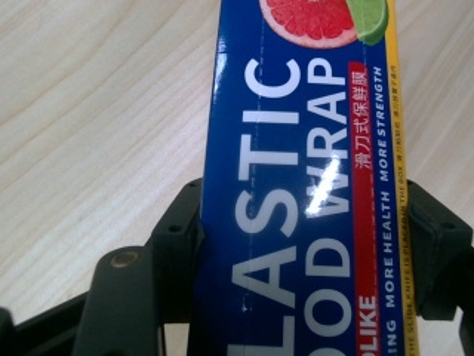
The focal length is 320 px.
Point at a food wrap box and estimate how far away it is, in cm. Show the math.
Position in the image: (304, 281)
Opposite edges: (205, 178), (405, 178)
Size in pixels = 405 - 205 = 200 px
Real size ≈ 5.3 cm
Depth = focal length * real size / size in pixels = 320 * 5.3 / 200 = 8.5 cm
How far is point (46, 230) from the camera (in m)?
0.15
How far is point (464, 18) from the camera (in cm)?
21.0
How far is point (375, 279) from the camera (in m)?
0.08
